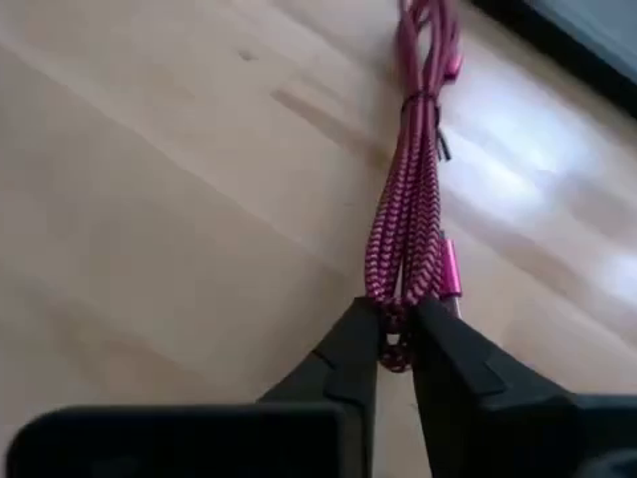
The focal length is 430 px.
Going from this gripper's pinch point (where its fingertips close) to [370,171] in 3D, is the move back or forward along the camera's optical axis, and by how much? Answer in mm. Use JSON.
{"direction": "forward", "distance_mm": 44}

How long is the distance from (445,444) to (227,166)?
0.326ft

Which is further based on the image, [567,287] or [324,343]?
[567,287]

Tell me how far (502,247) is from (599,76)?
151 mm

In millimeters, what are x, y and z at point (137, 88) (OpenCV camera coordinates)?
(-56, -47, 138)

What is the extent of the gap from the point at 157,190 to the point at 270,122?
4.6cm

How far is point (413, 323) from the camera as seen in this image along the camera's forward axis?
9.0 centimetres

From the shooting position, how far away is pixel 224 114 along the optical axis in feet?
0.471

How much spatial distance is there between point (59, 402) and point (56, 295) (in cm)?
2.4

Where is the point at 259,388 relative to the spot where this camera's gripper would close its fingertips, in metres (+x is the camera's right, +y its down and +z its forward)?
(-0.034, 0.019, 0.000)

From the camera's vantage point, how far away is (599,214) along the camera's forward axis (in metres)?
0.183

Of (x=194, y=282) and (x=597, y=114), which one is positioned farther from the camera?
(x=597, y=114)

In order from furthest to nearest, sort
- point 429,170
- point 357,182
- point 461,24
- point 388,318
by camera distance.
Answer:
point 461,24 > point 357,182 > point 429,170 > point 388,318

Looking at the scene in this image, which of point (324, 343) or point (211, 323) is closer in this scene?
point (324, 343)

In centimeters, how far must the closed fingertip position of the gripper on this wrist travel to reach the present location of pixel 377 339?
3.0

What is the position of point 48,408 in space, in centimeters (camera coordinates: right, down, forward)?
(-5.7, 3.6, 9.4)

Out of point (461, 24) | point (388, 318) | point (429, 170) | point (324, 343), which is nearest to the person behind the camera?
point (324, 343)

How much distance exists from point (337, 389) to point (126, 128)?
0.106 m

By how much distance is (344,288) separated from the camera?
0.128 metres

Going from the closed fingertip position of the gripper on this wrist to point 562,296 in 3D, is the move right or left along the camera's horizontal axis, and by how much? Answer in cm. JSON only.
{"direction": "right", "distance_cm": 7.2}

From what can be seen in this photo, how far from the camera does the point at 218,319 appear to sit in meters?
0.113

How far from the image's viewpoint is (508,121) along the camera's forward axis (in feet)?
0.632

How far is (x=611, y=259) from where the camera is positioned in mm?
171

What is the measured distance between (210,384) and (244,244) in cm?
3.9

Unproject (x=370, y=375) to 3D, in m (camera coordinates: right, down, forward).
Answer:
(0.008, 0.021, 0.065)

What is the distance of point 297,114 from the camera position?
154mm

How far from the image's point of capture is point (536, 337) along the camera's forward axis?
14.1cm
